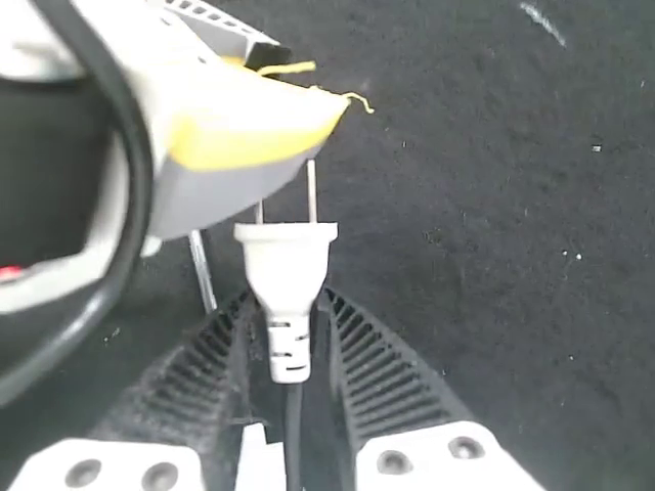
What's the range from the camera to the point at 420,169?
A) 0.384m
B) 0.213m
B

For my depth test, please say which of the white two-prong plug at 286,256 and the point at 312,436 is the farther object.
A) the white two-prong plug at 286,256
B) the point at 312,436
B

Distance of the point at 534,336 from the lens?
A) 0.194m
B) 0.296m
A

